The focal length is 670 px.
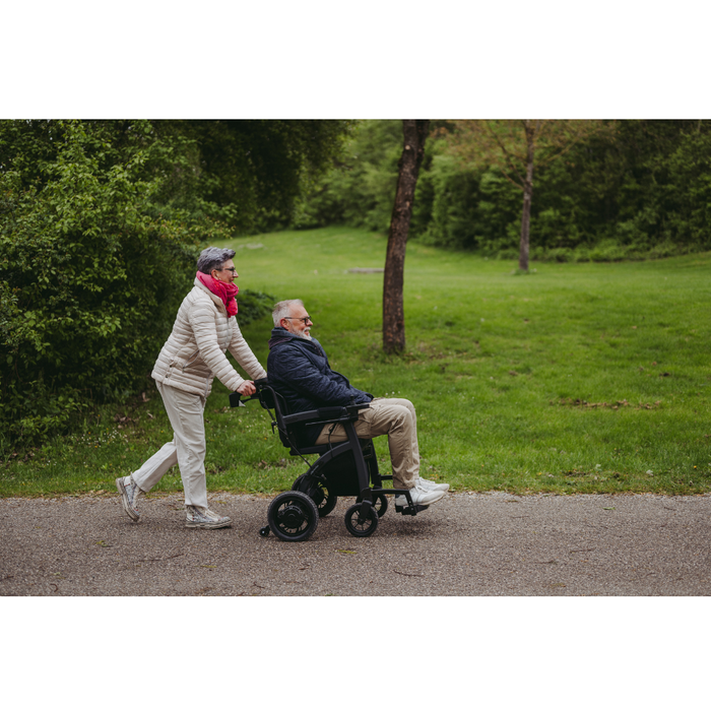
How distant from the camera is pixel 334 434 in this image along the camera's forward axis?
5348mm

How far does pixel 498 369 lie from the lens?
1214 cm

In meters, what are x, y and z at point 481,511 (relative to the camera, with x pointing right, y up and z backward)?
(1.12, -1.38, -5.94)

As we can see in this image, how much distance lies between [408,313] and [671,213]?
61.6ft

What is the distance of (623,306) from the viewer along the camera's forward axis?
1577cm

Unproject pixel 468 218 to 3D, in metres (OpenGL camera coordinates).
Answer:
(7.08, 8.54, -42.12)

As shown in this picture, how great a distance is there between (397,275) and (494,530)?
796 cm

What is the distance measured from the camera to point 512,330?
575 inches

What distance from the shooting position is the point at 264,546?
5129 mm

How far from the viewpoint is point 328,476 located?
537 centimetres

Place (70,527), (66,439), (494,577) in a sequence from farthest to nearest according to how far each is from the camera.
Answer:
(66,439) > (70,527) > (494,577)

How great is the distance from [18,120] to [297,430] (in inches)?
313

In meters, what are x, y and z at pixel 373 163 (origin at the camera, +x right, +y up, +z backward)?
(1.56, 16.92, -59.22)

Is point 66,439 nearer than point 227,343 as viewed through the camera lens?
No

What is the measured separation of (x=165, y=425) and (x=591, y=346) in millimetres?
8348

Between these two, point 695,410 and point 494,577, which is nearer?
point 494,577

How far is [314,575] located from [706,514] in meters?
3.49

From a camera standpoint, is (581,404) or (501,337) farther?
(501,337)

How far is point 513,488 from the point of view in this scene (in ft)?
21.7

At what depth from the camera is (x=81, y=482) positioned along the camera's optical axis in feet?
23.3

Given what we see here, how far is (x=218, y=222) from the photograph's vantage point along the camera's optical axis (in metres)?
11.5

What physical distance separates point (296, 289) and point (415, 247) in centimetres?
2454

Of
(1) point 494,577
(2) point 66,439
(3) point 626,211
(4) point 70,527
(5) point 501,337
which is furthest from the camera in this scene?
(3) point 626,211
